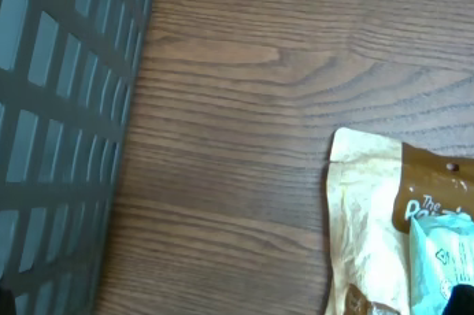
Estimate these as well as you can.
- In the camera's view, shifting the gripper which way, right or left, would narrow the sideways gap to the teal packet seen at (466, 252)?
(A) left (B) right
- (B) right
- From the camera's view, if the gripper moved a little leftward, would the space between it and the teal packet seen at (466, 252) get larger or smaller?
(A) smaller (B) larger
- (B) larger
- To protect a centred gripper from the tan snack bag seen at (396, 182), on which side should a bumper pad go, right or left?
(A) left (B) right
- (B) right
